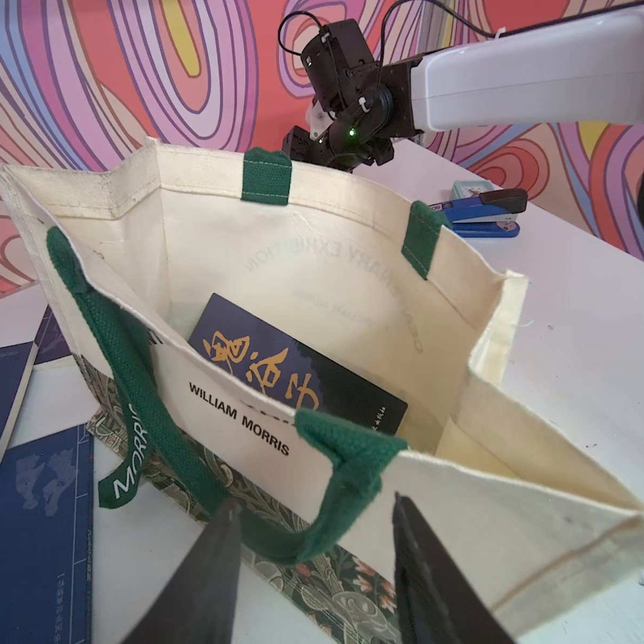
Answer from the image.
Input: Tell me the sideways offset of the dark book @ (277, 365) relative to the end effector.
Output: 3.1 cm left
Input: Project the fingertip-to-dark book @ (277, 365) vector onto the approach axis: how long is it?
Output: ~20.3 cm
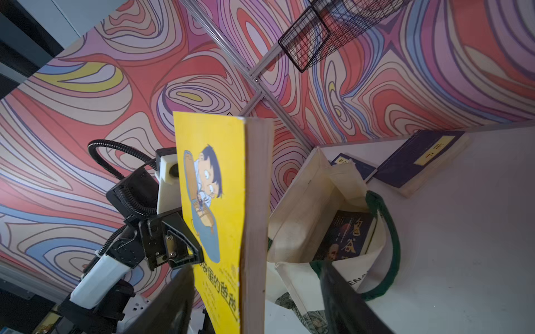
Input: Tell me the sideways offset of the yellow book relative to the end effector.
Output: 2.3 cm left
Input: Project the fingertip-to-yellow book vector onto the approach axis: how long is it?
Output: ~4.5 cm
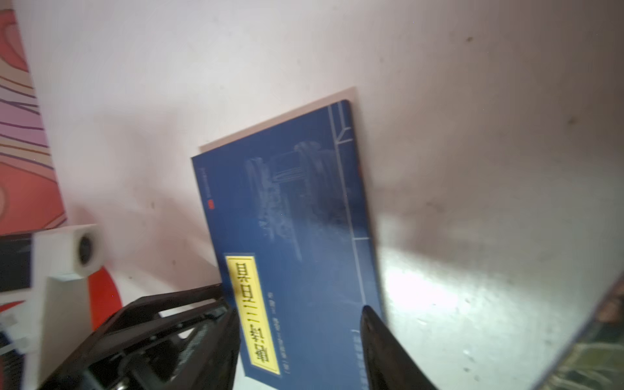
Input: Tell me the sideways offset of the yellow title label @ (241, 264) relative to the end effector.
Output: 5.2 cm left
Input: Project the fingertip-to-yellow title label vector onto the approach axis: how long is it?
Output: ~7.4 cm
